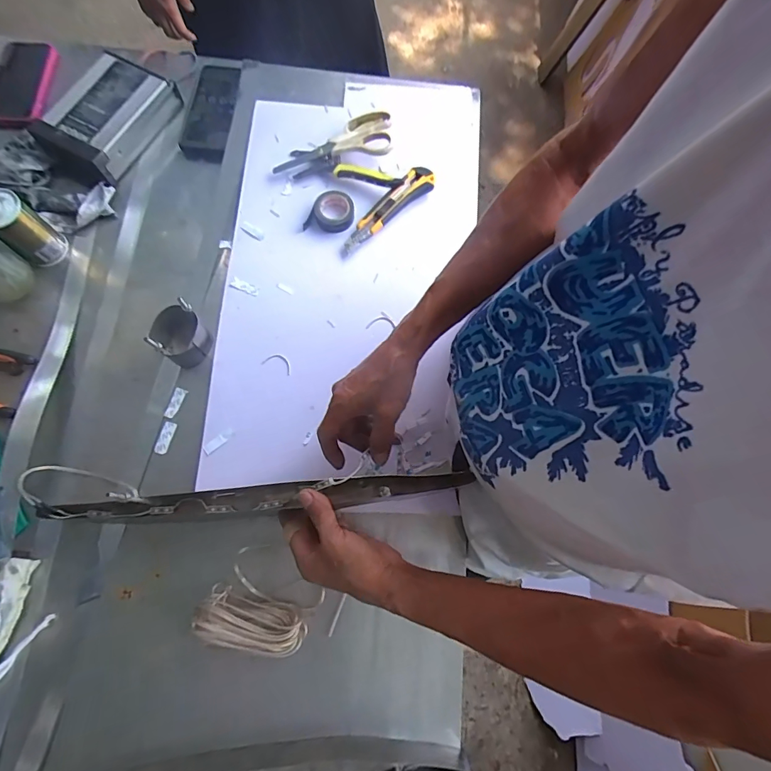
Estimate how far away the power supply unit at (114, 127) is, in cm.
61.4
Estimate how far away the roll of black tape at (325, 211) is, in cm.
60.1
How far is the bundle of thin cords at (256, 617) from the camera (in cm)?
44.9
